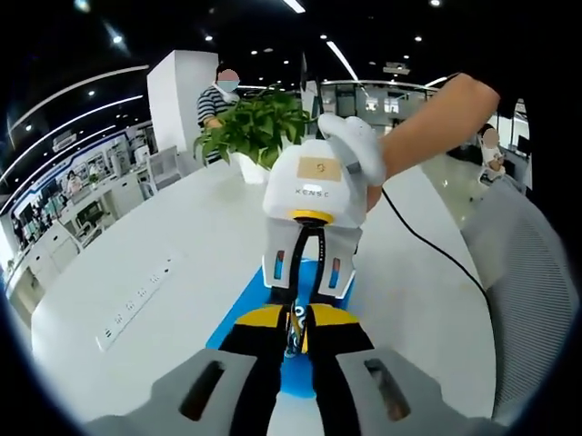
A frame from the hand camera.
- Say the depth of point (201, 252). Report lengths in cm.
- around 36.9 centimetres
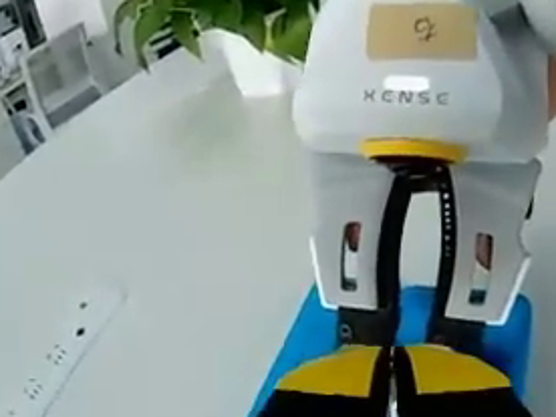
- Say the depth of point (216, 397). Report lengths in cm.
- around 26.4 centimetres
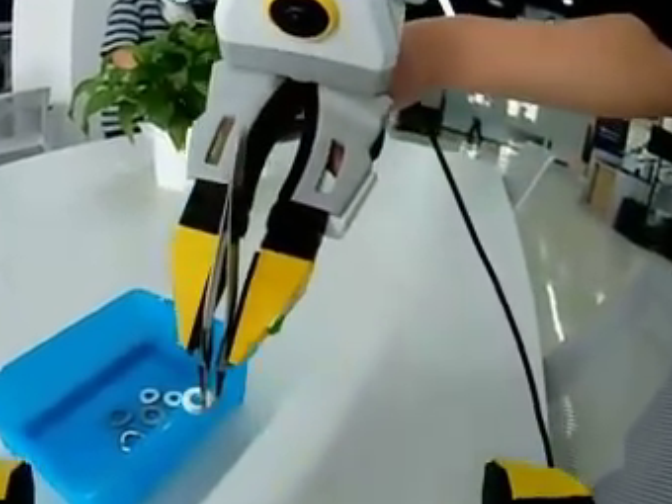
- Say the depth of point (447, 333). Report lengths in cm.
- around 43.1 centimetres
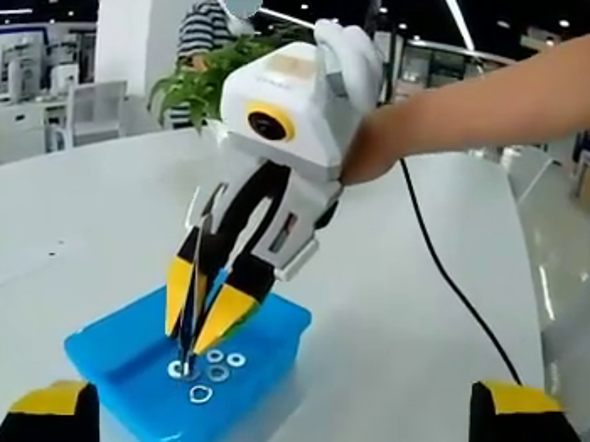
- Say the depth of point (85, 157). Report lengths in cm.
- around 84.1 centimetres
